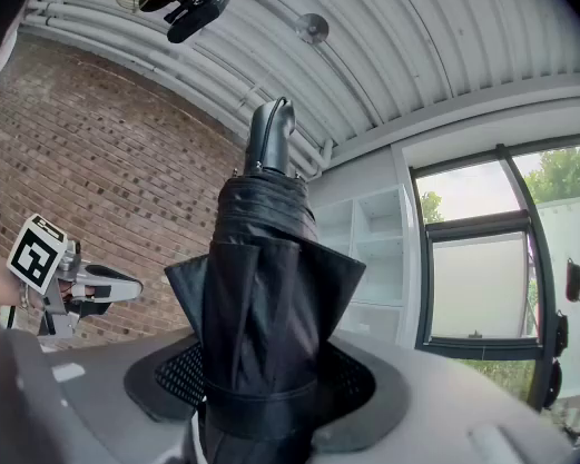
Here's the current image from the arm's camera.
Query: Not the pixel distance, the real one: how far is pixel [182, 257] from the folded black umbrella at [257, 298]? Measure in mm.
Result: 1153 mm
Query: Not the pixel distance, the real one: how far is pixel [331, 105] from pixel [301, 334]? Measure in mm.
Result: 1828 mm
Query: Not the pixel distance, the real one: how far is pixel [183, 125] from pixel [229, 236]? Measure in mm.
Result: 1551 mm
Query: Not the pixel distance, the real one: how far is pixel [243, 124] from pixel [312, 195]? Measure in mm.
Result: 1018 mm
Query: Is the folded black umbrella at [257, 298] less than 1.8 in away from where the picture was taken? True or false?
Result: false
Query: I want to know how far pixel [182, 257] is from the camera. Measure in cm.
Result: 97.3 cm
